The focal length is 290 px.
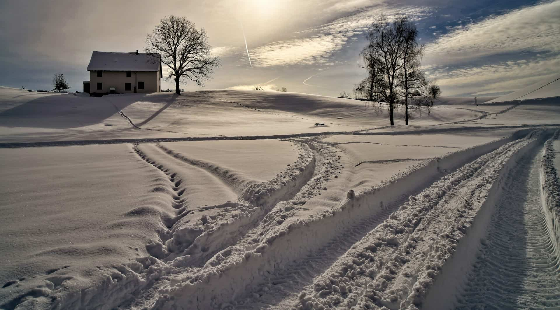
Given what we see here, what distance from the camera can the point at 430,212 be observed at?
448 centimetres

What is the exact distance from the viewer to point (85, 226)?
3.74 meters

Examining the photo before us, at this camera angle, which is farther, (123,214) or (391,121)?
(391,121)

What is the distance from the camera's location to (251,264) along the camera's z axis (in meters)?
3.10

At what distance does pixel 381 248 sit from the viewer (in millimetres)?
3480

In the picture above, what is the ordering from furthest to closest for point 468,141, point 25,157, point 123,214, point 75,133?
point 75,133 → point 468,141 → point 25,157 → point 123,214

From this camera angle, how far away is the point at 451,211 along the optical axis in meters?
4.48

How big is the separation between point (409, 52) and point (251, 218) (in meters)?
22.6

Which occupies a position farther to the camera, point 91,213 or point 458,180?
point 458,180

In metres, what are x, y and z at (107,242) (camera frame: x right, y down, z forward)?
(-2.00, 1.01, 3.32)

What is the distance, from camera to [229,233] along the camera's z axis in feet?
12.4

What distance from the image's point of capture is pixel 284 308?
2.59m

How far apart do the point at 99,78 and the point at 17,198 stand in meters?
39.6

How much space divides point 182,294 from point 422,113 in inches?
1381

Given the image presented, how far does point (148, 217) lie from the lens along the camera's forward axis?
4.01 m

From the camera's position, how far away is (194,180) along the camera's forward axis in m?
5.95

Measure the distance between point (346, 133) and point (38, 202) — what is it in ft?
44.9

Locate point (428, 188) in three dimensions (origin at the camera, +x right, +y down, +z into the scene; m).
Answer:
(2.98, 0.67, 5.73)

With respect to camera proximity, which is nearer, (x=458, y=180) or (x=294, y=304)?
(x=294, y=304)

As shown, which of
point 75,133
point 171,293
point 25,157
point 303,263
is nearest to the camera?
point 171,293

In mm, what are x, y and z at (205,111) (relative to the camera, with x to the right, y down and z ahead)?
(-7427, -4360, 28547)

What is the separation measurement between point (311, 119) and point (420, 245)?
25267 millimetres

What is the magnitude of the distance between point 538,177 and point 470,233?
4527mm
